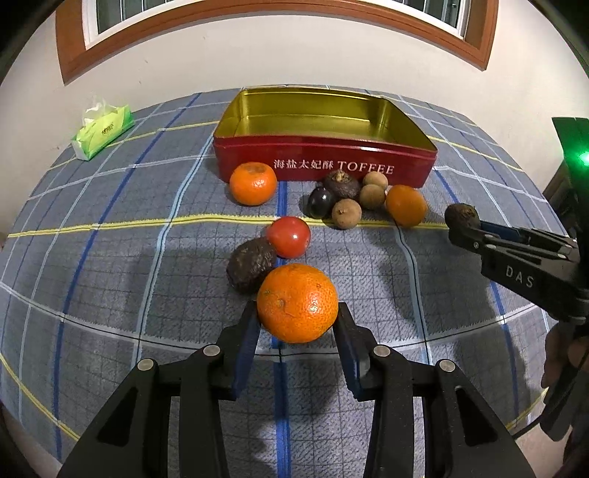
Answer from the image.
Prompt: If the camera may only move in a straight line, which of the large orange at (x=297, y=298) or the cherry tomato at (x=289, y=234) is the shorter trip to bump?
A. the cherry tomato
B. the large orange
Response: B.

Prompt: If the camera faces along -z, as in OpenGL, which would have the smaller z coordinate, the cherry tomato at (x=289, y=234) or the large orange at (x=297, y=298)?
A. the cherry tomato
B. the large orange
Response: A.

